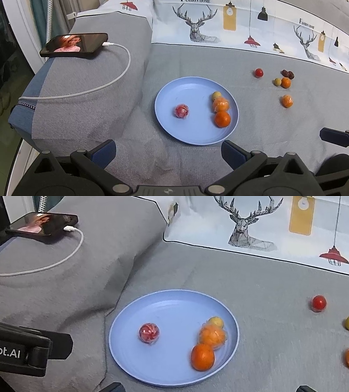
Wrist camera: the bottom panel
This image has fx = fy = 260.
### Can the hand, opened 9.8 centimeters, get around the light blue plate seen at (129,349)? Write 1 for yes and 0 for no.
0

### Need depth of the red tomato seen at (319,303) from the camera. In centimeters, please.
46.1 centimeters.

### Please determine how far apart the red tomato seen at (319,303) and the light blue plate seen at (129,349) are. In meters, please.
0.346 meters.

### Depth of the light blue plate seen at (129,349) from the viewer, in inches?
15.3 inches.

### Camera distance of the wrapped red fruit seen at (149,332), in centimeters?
38.7 centimeters.

